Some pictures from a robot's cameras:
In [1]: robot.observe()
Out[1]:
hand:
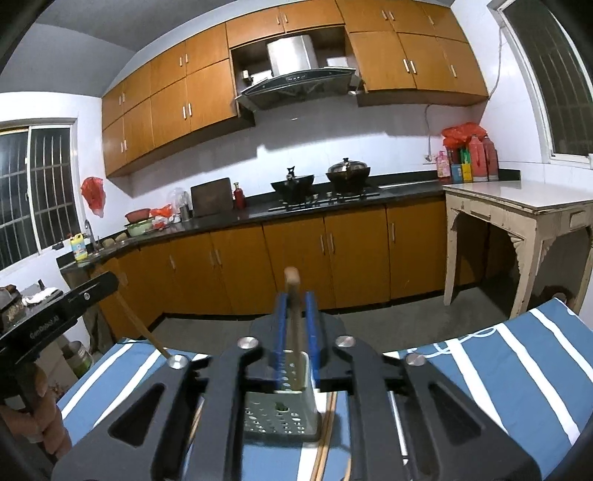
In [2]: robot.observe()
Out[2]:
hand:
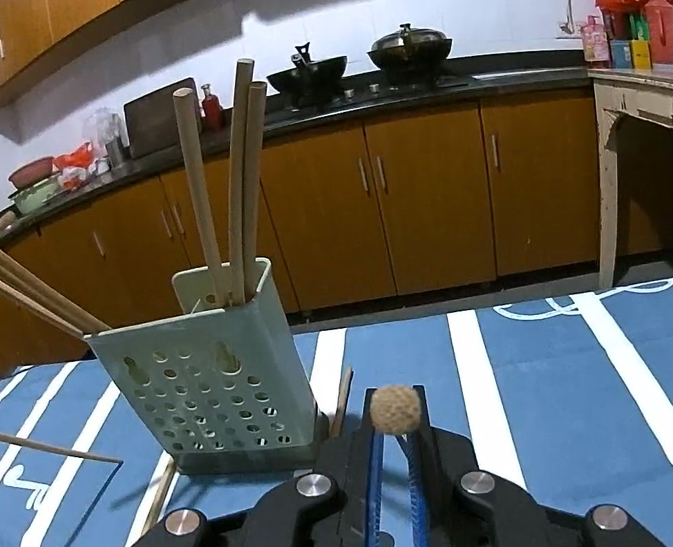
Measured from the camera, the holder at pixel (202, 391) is 0.26 m away.
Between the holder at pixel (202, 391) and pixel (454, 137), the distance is 1.24 m.
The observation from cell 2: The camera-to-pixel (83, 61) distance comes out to 1.80 m.
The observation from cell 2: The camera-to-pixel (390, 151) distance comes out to 1.34 m.
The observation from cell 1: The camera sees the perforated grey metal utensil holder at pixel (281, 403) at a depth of 0.19 m.
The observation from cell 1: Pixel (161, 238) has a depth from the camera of 1.54 m.
